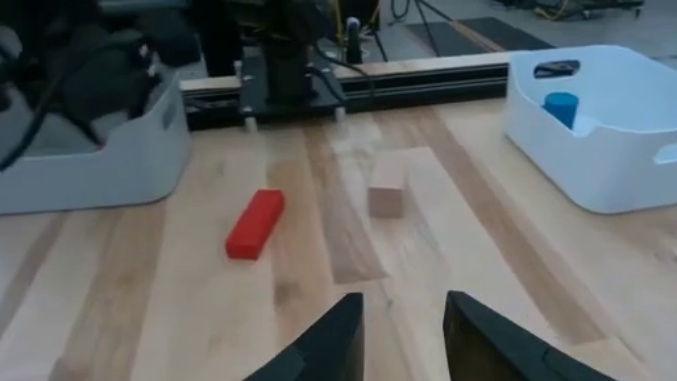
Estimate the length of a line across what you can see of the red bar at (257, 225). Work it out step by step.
Physical size ≈ 2.9 cm
Endpoints: (240, 216), (271, 233)
Size in pixels = √((271 - 240)² + (233 - 216)²) = 35 px
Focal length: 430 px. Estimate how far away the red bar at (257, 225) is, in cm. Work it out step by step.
Depth = focal length · physical size / size in pixels = 430 · 2.9 / 35 = 35.6 cm
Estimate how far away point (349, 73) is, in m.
0.612
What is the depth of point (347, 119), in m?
0.529
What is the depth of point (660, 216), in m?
0.368
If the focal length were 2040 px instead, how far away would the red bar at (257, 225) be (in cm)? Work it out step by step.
Depth = focal length · physical size / size in pixels = 2040 · 2.9 / 35 = 169.0 cm
